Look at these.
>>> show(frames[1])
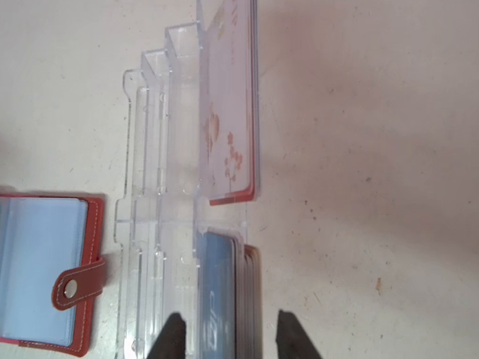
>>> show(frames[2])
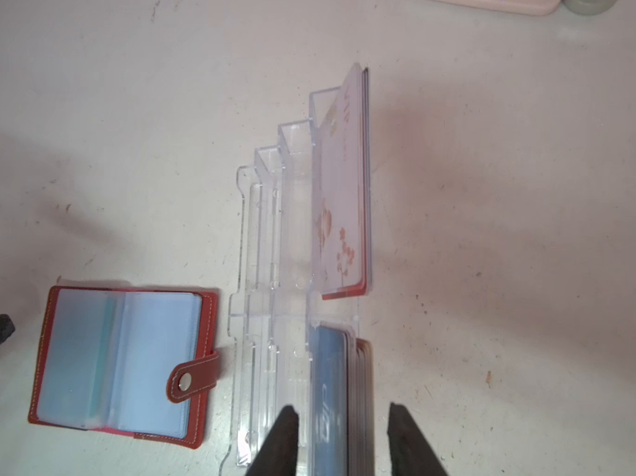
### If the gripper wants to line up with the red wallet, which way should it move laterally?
left

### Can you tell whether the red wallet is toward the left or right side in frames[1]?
left

